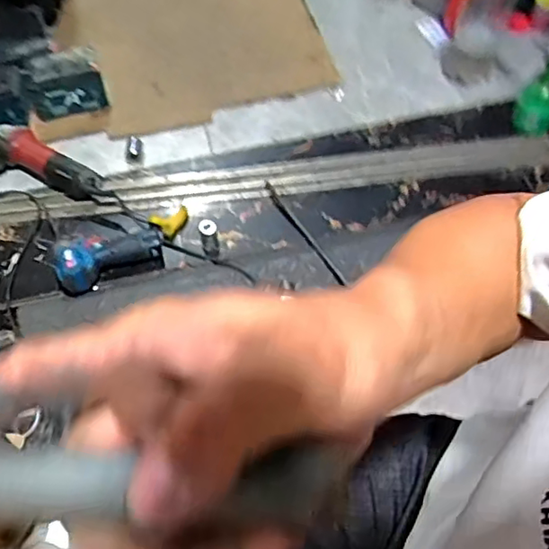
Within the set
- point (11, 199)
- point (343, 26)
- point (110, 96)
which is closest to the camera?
point (11, 199)

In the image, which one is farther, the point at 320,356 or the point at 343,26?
the point at 343,26

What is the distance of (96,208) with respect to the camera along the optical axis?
45.53 inches

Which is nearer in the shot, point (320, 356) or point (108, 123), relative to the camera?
point (320, 356)

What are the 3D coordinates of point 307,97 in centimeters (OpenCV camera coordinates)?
(7.3, -39.0, 134.4)

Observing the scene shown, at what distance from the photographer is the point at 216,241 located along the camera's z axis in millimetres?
1117

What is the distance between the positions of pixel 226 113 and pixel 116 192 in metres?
0.32

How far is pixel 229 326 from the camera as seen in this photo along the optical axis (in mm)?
194

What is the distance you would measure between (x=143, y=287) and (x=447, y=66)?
0.87 m

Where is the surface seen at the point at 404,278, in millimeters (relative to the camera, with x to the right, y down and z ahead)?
(57, 2, 268)

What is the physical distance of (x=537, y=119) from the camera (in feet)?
4.14

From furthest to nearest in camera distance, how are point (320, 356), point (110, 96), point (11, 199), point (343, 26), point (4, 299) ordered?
point (343, 26) > point (110, 96) > point (11, 199) > point (4, 299) > point (320, 356)

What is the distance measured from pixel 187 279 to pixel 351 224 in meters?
0.33

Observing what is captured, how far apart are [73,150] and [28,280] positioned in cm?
28.8

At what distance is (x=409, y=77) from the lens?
1.38m

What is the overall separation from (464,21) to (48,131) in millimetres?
963

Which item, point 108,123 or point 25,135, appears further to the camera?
point 108,123

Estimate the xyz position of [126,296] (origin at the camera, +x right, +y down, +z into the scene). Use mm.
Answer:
(-262, 40, 1050)

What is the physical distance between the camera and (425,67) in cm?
140.4

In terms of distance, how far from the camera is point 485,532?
0.35m

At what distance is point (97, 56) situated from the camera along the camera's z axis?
4.134ft

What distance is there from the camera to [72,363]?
192 mm

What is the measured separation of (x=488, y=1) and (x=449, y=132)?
12.15 inches
